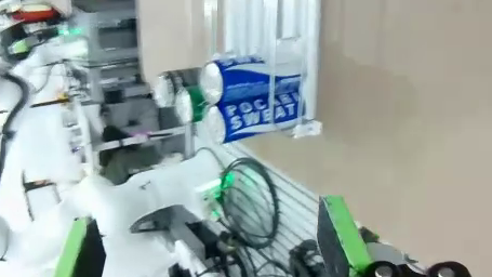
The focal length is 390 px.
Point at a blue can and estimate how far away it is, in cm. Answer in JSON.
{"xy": [230, 121], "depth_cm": 46.7}
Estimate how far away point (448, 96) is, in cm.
35.6
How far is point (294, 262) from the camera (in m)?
0.825
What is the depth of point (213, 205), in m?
1.076
